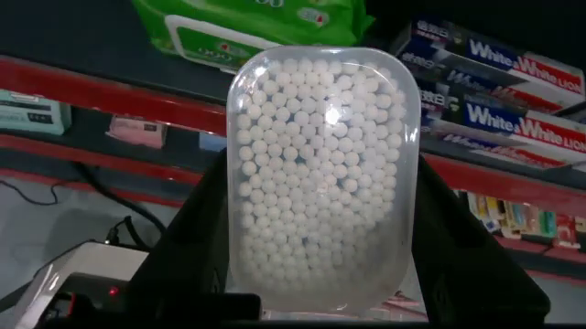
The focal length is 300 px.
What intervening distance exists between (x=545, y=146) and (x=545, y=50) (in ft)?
0.392

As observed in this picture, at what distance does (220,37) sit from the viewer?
25.9 centimetres

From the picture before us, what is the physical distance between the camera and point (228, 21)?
0.805 feet

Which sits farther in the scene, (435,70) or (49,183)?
(49,183)

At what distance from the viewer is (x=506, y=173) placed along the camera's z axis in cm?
37.1

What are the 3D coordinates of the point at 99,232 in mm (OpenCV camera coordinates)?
(-752, 260, 1224)

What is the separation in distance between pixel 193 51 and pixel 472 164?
342 mm

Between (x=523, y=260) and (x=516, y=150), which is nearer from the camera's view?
(x=516, y=150)

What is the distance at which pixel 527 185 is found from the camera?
0.377m

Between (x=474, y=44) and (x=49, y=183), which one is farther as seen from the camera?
(x=49, y=183)

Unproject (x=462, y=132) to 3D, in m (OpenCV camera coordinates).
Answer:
(0.188, -0.038, 0.320)

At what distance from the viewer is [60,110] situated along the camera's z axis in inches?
25.47

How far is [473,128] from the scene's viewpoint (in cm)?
30.8

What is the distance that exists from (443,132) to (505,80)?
11.1cm

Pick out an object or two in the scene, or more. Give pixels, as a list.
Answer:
- clear plastic container (323, 164)

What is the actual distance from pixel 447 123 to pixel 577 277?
4.530ft

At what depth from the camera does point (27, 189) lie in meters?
1.200

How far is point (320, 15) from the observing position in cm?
25.2
